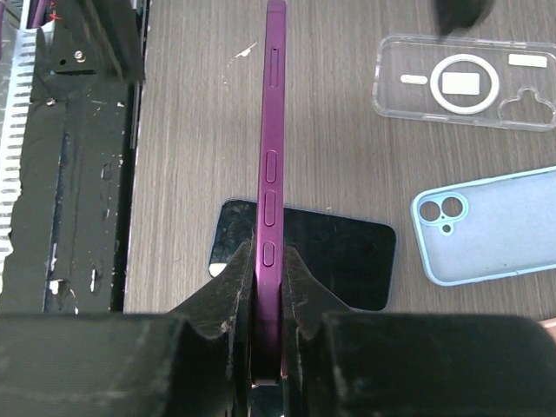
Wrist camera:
[INFO] which farther the spot at [382, 379] or the spot at [401, 138]: spot at [401, 138]
[INFO] depth reading for the spot at [461, 208] (m): 0.300
[INFO] foreground pick, the spot at [228, 340] vs the spot at [393, 135]: spot at [228, 340]
[INFO] camera range to the spot at [428, 252] (m): 0.296
